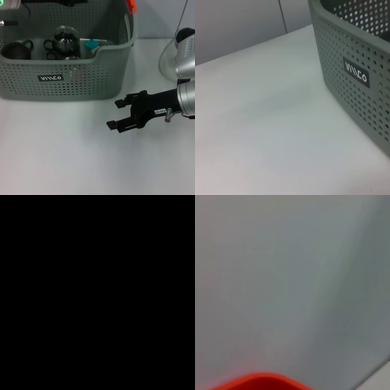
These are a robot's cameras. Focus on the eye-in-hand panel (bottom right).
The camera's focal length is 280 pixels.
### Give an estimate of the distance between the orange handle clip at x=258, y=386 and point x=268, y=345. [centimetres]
Looks like 5.3cm.

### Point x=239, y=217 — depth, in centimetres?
I'd estimate 27.4cm.

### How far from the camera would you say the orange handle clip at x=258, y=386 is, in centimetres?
Roughly 35.0cm from the viewpoint.

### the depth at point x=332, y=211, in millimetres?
385mm, roughly.

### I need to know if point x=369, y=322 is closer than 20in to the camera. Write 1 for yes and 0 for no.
0

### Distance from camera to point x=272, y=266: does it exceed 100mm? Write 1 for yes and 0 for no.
1

